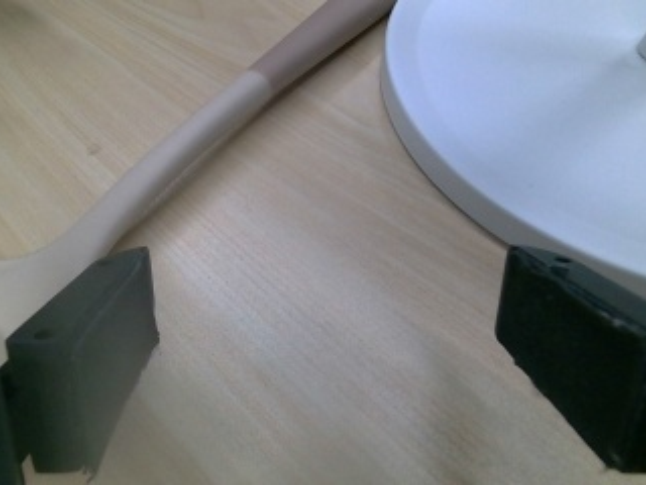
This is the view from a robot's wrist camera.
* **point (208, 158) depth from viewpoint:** 168 millimeters.
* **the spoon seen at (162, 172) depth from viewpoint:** 150 millimeters.
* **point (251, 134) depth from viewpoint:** 174 millimeters.
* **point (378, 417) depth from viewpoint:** 120 millimeters.
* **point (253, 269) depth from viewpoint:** 143 millimeters.
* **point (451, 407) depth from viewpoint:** 122 millimeters.
